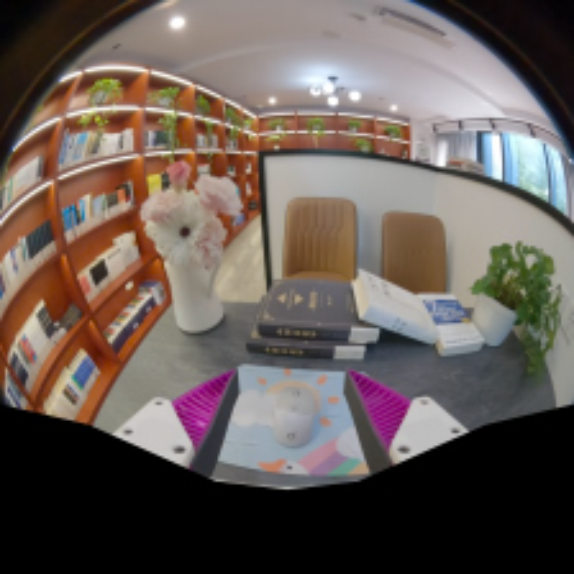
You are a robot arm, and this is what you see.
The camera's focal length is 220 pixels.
Report the depth value at the spot at pixel [390, 206].
[A] 78.4 cm
[B] 196.2 cm
[C] 49.6 cm
[D] 124.1 cm
Answer:
D
Please report the distance between the lens and the spot at pixel [457, 303].
[A] 89.3 cm
[B] 161.7 cm
[C] 292.6 cm
[D] 49.4 cm
Answer:
D
i need the depth for the spot at pixel [321, 213]
[A] 225.2 cm
[B] 119.7 cm
Answer:
B
is the spot at pixel [260, 413] closer than 20 cm to the camera
[A] Yes
[B] No
Answer:
B
Let me know the depth of the spot at pixel [152, 219].
[A] 55.1 cm
[B] 30.9 cm
[C] 17.4 cm
Answer:
B
What distance is there between the spot at pixel [180, 442] and the spot at pixel [321, 213]?
[A] 124.6 cm
[B] 179.1 cm
Answer:
A
Is the spot at pixel [316, 106] at less than 700 cm from the camera?
[A] No
[B] Yes
Answer:
B
